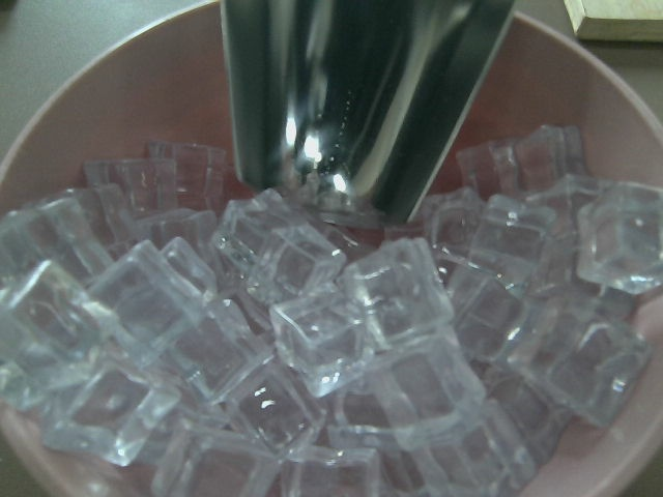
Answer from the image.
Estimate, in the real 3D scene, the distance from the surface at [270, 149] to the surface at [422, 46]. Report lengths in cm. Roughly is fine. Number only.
6
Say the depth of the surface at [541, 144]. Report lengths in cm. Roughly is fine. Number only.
18
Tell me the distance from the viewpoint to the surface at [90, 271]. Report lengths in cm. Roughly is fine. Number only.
15
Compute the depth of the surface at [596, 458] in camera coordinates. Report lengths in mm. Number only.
115
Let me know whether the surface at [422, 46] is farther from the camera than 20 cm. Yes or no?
no
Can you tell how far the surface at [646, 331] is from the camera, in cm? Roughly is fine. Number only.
14
